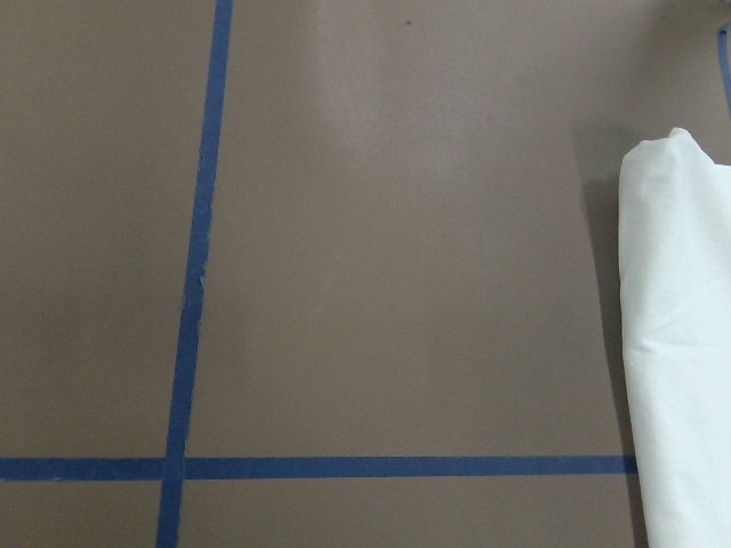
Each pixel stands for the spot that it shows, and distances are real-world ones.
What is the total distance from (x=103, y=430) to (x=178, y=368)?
0.04 metres

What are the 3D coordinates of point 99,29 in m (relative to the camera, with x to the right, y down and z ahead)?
(-0.149, -0.139, 0.296)

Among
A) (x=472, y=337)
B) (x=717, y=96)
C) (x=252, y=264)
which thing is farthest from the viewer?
(x=717, y=96)

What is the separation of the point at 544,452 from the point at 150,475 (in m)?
0.21

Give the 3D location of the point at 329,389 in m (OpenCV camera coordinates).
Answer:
(-0.019, 0.059, 0.276)

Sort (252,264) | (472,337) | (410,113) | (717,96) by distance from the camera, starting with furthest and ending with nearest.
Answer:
(717,96) > (410,113) > (472,337) > (252,264)

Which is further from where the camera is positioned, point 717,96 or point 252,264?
point 717,96

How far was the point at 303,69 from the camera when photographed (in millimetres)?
324

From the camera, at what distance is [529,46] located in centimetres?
37.9

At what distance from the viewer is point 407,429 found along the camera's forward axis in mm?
281

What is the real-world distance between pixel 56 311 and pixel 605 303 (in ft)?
1.03

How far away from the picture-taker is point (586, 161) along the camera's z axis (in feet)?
1.20

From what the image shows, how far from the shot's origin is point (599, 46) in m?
0.40

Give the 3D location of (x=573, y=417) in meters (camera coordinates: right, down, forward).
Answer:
(0.121, 0.082, 0.309)

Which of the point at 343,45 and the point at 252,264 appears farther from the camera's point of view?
the point at 343,45

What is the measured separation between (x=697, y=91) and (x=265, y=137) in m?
0.34

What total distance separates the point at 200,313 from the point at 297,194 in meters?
0.09

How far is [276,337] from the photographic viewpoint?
27.7cm

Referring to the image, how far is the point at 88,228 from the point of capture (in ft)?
0.87

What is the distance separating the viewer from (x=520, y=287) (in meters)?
0.32

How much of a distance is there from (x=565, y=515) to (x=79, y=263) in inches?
11.33

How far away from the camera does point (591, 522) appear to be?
295mm

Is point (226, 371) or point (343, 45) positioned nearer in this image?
point (226, 371)
